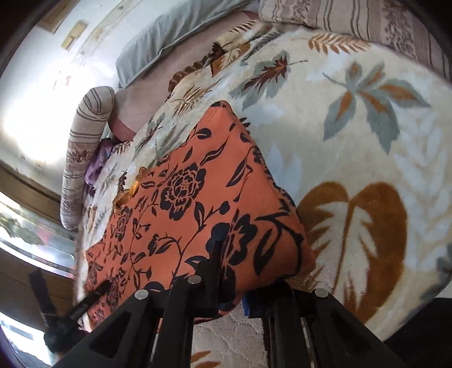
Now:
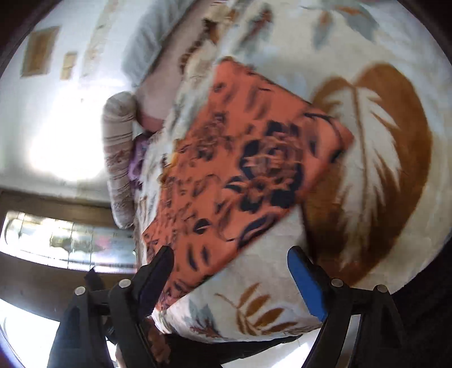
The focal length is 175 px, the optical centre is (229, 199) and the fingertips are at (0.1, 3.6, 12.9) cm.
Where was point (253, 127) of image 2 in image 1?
[229, 209]
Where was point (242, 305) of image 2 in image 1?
[191, 362]
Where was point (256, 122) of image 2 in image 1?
[233, 205]
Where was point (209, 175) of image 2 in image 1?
[170, 237]
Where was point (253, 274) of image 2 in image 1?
[204, 343]
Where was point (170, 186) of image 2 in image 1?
[124, 218]
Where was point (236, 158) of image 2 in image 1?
[203, 236]
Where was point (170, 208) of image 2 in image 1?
[120, 242]
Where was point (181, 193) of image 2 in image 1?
[135, 235]
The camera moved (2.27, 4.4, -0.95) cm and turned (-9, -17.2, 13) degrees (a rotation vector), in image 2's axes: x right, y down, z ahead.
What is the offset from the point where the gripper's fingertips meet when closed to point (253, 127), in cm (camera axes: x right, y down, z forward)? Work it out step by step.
Match in image 1: (229, 209)
Lens distortion: too large to triangulate
Depth ≈ 13.5 cm
Right of the camera ≈ 2.1 cm
Down from the camera ≈ -5.9 cm
From the fingertips = (right, down, depth) − fingertips = (2.1, -5.9, 13.5) − (0.1, 3.6, 12.9) = (2.0, -9.5, 0.6) cm
Is that point where the fingertips would close? no
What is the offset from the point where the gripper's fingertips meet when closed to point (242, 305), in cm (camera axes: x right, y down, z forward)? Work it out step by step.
Match in image 1: (191, 362)
Lens distortion: too large to triangulate
Depth ≈ 15.7 cm
Right of the camera ≈ 1.4 cm
Down from the camera ≈ 10.9 cm
From the fingertips = (right, down, depth) − fingertips = (1.4, 10.9, 15.7) − (0.1, 3.6, 12.9) = (1.3, 7.3, 2.8) cm
Is that point where the fingertips would close? no
